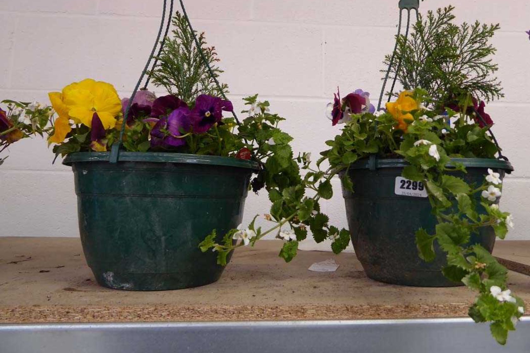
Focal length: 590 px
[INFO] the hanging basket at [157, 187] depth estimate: 74.4 cm
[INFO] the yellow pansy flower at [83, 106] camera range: 76.9 cm
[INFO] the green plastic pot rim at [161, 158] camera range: 73.3 cm
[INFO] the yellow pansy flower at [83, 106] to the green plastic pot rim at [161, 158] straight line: 13.3 cm
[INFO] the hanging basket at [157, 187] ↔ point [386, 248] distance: 30.9 cm
